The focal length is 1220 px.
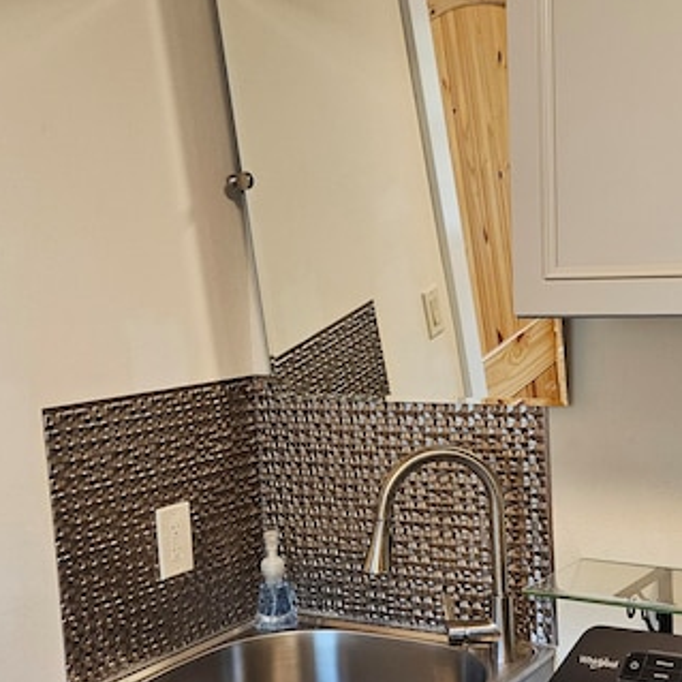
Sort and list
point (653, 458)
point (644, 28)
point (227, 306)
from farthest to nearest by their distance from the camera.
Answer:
1. point (227, 306)
2. point (653, 458)
3. point (644, 28)

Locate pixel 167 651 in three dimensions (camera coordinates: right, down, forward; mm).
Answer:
(-298, 535, 2094)

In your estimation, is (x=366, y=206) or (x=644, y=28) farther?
(x=366, y=206)

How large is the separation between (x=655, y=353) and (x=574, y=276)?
0.34m

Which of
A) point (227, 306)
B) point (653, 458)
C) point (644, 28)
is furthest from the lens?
point (227, 306)

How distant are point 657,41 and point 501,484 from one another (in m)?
0.79

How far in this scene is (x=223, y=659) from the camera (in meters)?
2.12

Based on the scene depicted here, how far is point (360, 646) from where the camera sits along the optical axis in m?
2.14

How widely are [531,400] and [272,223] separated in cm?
58

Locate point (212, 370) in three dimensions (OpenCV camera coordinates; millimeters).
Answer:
(-227, 55, 2201)

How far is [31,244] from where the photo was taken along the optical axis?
188 centimetres

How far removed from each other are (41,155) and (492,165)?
2.27 feet

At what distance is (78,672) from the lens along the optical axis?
1934mm

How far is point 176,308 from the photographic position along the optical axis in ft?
6.97

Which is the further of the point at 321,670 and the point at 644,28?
the point at 321,670

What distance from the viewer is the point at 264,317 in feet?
7.37

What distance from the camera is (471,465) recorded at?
1957 mm

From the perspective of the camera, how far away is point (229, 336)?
2.24m

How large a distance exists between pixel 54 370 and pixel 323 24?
2.39 ft

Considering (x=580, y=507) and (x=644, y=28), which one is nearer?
(x=644, y=28)

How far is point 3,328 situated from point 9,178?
0.72 ft

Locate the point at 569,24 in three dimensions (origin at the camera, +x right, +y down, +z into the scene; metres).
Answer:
(0.29, -0.40, 1.59)

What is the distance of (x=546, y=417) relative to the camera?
6.47 feet
